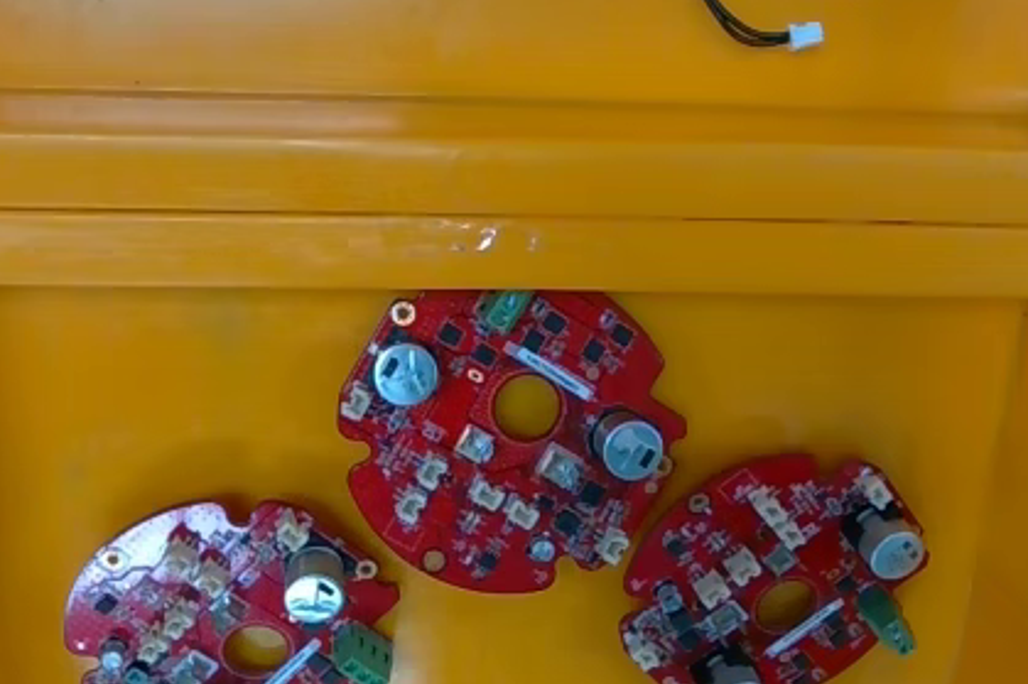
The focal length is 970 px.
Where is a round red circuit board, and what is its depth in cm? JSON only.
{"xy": [163, 619], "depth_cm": 27.4}
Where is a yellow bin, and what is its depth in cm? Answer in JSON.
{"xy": [239, 8], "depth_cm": 23.4}
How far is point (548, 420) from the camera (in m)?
0.269
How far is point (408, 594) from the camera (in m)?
0.286
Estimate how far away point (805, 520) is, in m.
0.276
